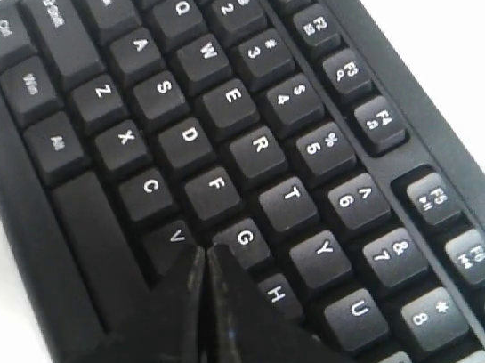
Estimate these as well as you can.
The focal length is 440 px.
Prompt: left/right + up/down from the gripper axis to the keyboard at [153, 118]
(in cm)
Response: 1.6 to the left, then 4.1 up

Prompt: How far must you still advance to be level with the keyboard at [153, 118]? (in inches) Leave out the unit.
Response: 1.6

